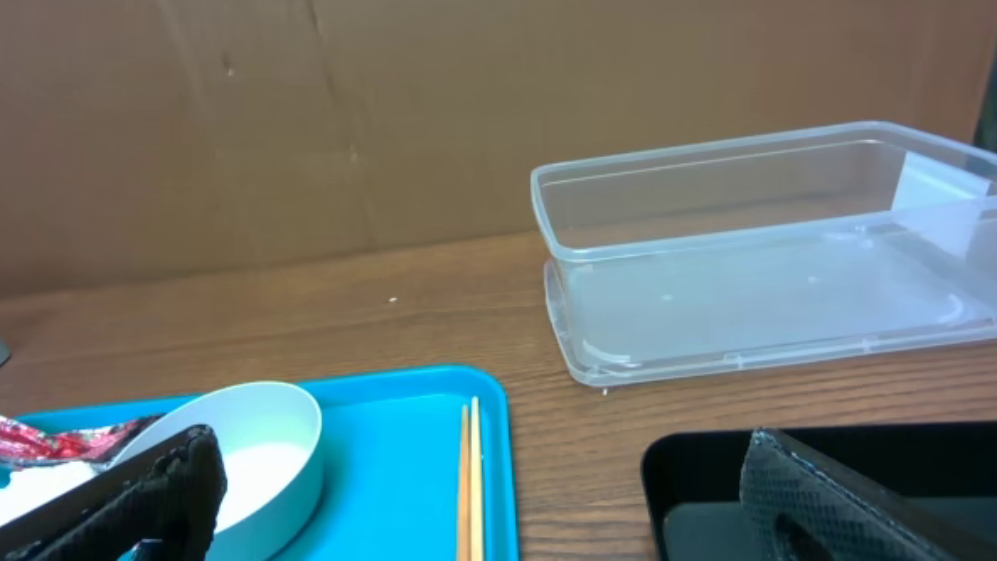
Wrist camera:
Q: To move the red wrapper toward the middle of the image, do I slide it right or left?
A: Right.
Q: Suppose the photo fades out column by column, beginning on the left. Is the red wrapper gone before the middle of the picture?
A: Yes.
